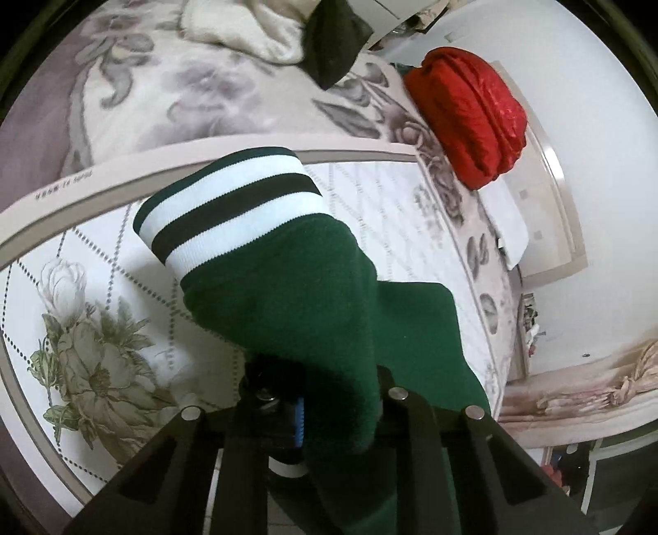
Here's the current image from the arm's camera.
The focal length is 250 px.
[request] Estimate the camera's range to the spot at pixel (316, 363). Give it in centimetres.
[reply] 7 cm
[request] Which is the more distant of the spot at pixel (471, 176) and the dark green garment seen at (312, 312)?
[reply] The spot at pixel (471, 176)
[request] Which has the larger depth value, the grey floral bedspread seen at (172, 90) or the white-and-dark striped cuff seen at (230, 210)?
[reply] The grey floral bedspread
[request] Are the camera and the spot at pixel (391, 232) separated by more than 68 cm?
[reply] No
[request] Need the camera-distance difference: the spot at pixel (142, 283) minus the spot at pixel (182, 279). Give it in centimetres.
[reply] 6 cm
[request] What distance separates the spot at pixel (353, 113) from the camera (centimetres)?
[reply] 40 cm
[request] Calculate the distance from the grey floral bedspread seen at (172, 90) to the dark green garment seen at (312, 312). Give it in centimetres.
[reply] 29 cm
